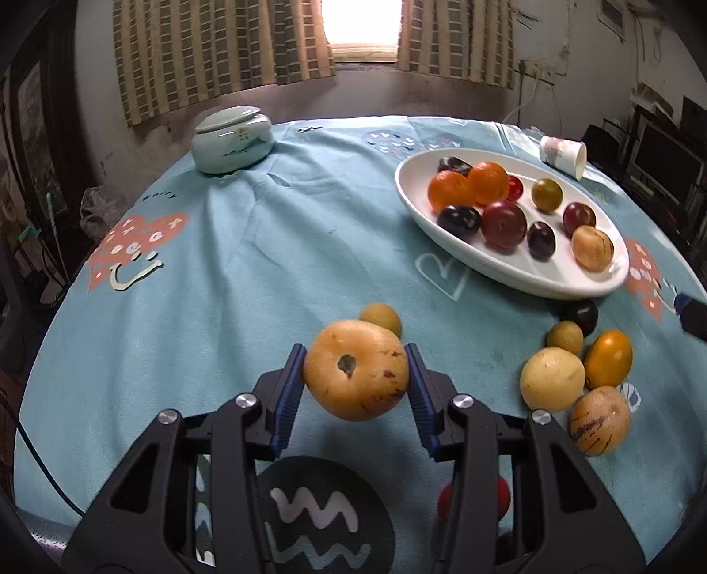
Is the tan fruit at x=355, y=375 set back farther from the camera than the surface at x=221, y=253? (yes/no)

No.

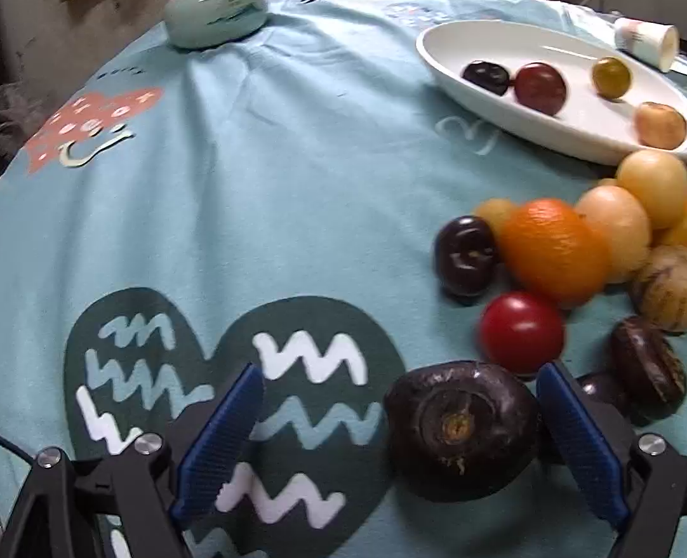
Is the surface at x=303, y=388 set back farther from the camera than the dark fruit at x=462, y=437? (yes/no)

Yes.

